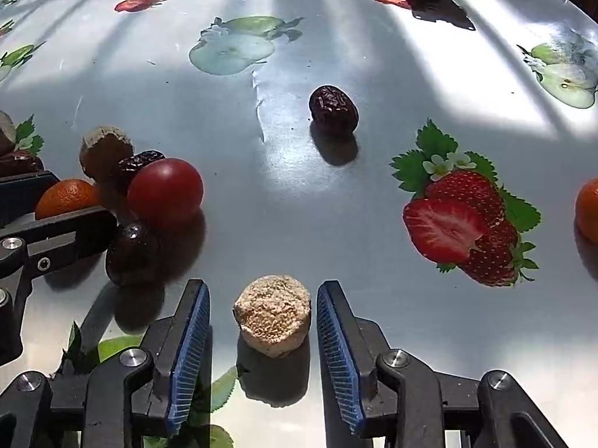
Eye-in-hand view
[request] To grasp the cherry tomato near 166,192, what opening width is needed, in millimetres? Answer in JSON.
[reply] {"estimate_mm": 29}
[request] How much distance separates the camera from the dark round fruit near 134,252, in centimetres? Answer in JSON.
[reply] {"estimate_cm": 13}
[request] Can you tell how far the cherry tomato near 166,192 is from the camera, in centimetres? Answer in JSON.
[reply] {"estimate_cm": 13}
